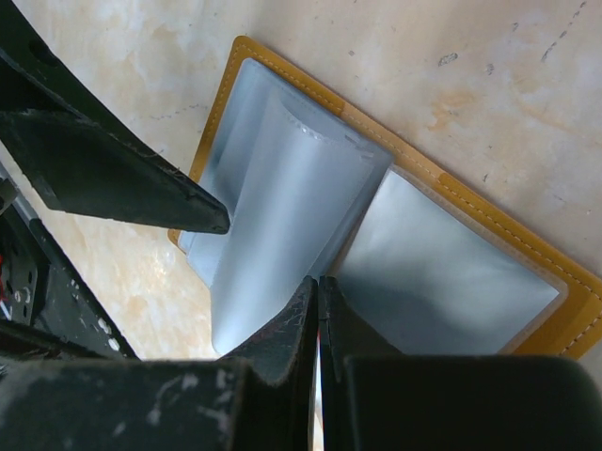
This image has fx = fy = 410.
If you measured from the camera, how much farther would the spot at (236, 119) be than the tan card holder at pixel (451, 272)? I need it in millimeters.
54 mm.

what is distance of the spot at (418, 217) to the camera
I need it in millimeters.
121 mm.

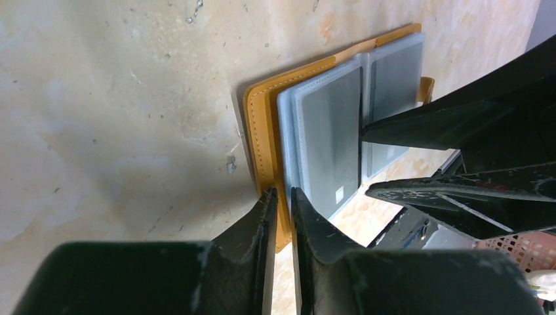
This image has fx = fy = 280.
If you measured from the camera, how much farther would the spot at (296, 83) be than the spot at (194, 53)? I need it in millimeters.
34 mm.

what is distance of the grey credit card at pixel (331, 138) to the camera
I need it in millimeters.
162 mm.

